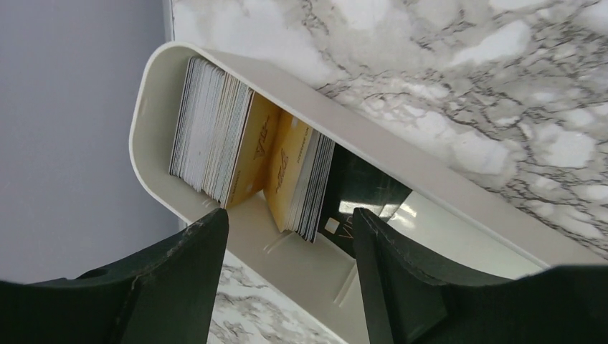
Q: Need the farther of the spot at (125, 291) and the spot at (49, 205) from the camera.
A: spot at (49, 205)
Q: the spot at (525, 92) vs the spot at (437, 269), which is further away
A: spot at (525, 92)
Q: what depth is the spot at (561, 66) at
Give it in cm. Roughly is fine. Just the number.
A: 17
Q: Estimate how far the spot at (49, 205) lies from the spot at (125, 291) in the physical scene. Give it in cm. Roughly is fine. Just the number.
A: 24
